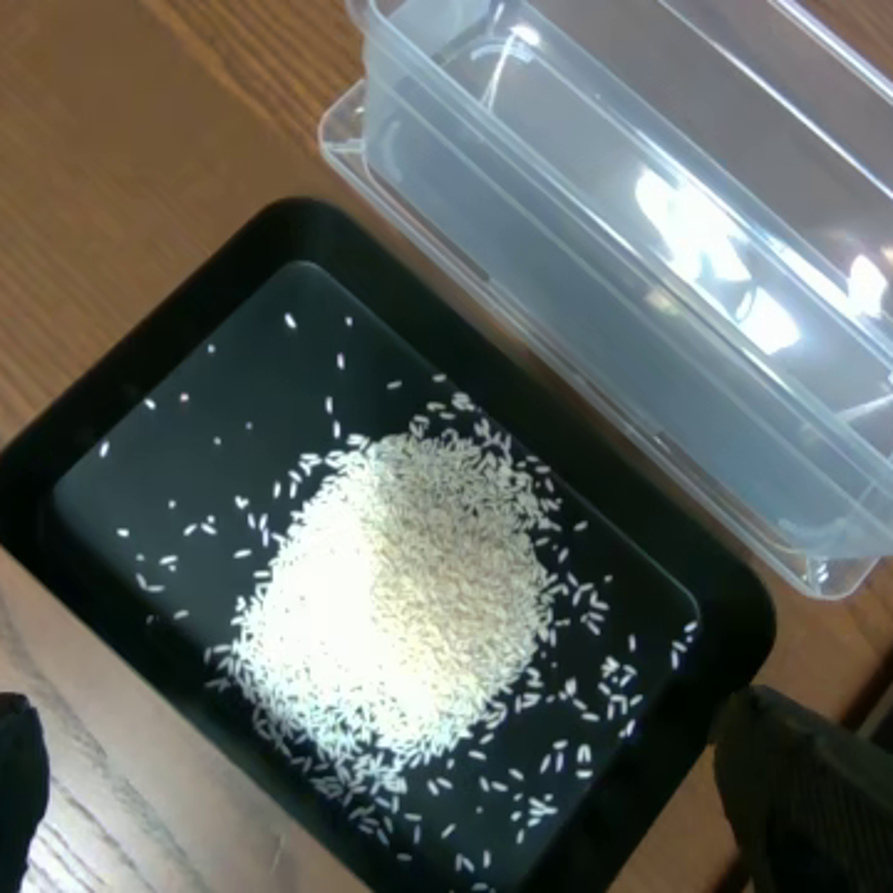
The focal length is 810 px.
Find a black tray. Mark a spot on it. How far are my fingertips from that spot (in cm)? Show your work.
Where the fingertips would meet: at (369, 733), depth ≈ 9.5 cm
Black tray: at (68, 497), depth ≈ 33.3 cm
Forward = object depth - fingertip depth = 33.3 - 9.5 = 23.8 cm
Right of the fingertips ≈ -12.7 cm
Down from the fingertips ≈ -1.3 cm
Total distance = √(forward² + right² + down²) = √(23.8² + (-12.7)² + (-1.3)²) = 27.0 cm
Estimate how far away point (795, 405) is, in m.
0.275
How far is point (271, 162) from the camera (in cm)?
38.4
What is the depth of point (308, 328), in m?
0.362
